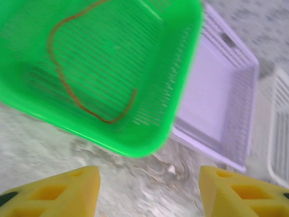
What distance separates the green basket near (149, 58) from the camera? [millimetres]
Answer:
Maybe 401 mm.
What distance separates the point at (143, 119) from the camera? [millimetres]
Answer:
Maybe 325 mm.
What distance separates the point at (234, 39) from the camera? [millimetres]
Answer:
Maybe 485 mm.
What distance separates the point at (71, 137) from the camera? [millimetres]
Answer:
Maybe 296 mm.
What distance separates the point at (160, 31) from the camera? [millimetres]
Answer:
Maybe 430 mm.
